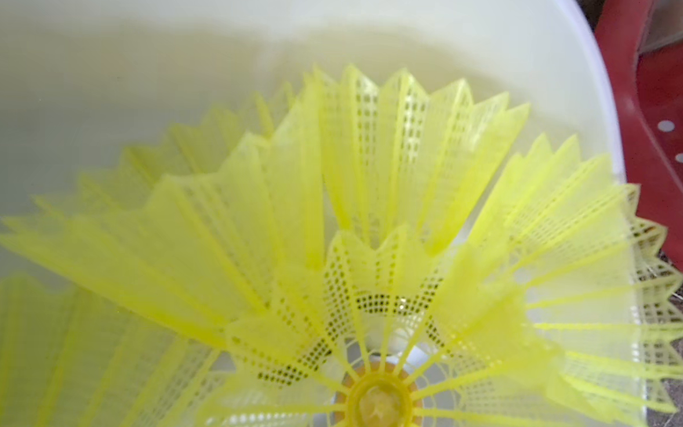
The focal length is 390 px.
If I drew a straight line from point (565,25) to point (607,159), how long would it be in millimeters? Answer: 35
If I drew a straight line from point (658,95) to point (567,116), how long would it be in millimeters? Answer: 85
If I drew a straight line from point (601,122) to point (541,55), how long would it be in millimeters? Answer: 24
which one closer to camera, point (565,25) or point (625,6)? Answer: point (565,25)
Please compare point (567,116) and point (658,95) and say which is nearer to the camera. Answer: point (567,116)
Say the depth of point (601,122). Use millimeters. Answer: 101
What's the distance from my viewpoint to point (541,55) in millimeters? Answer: 101
